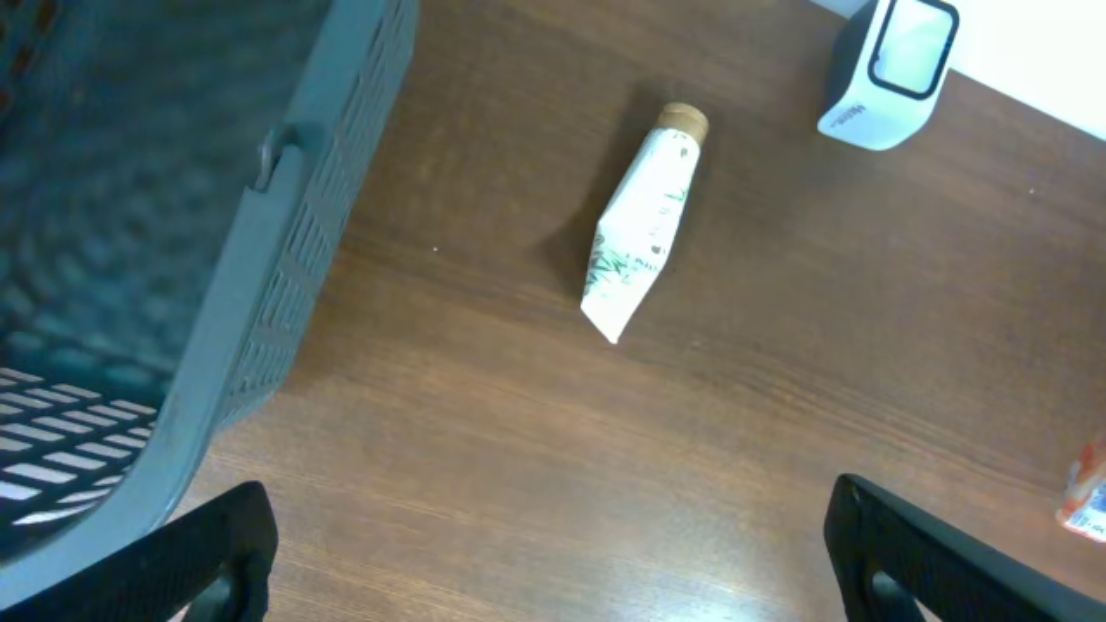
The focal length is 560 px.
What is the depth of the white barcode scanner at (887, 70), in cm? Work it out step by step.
Real size ~ 10.1 cm
Endpoints: (833, 57), (942, 84)
Size in the image = sqrt((942 - 833)**2 + (84 - 57)**2) = 112 px
Depth = focal length * real size / size in the image = 560 * 10.1 / 112 = 50.5 cm
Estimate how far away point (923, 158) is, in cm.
59.8
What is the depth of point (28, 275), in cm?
40.7
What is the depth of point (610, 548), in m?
0.477
